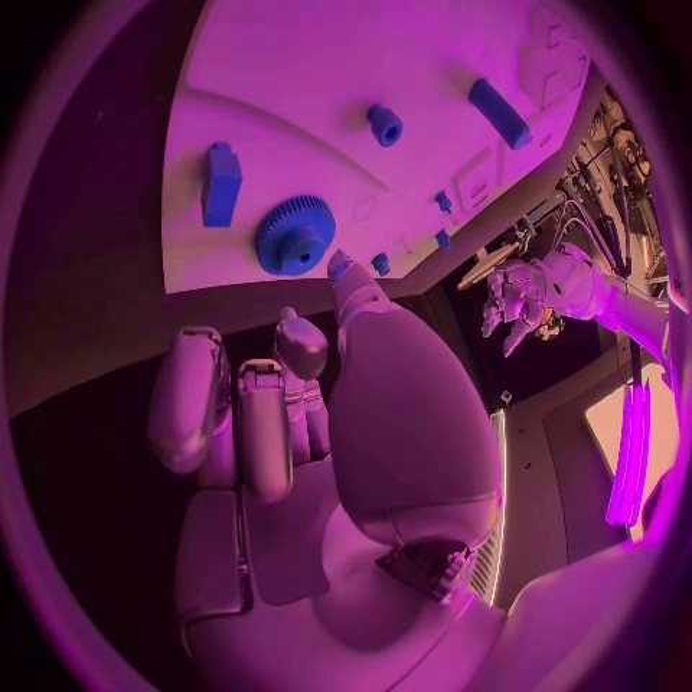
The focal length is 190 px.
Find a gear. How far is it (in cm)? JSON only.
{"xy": [294, 235], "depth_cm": 11.8}
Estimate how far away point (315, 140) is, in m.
0.081
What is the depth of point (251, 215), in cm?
10.3
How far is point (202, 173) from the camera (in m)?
0.064
